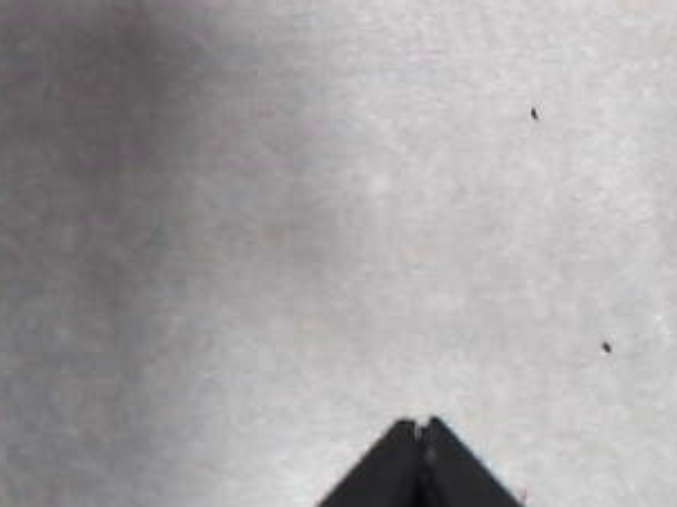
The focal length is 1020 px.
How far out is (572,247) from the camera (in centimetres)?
29.8

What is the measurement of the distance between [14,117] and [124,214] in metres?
0.037

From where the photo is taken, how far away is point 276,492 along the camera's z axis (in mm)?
264

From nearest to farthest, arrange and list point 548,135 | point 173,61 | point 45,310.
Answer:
point 45,310 < point 173,61 < point 548,135

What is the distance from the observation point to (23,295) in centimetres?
26.0

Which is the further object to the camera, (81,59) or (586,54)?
(586,54)

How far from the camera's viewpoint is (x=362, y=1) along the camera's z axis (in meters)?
0.298

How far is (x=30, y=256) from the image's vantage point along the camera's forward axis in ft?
0.860

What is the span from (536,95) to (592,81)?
0.066ft

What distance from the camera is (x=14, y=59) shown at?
0.890 ft

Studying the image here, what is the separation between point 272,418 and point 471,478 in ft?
0.531

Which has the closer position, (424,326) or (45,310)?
(45,310)

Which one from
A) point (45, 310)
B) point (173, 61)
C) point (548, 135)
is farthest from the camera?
point (548, 135)

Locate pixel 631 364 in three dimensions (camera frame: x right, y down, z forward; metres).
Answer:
(0.086, 0.033, 0.295)

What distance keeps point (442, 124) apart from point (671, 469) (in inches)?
4.77

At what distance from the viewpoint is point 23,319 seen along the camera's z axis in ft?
0.849

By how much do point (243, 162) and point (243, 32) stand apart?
3.8 centimetres

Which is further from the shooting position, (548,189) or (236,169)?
(548,189)

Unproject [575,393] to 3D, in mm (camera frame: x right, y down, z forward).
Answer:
(68, 40, 289)

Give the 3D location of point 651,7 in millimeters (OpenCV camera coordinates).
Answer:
(101, -79, 321)

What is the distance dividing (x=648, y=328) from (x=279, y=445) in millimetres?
116

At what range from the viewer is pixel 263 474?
26.4 centimetres

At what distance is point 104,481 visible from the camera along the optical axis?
0.839 feet
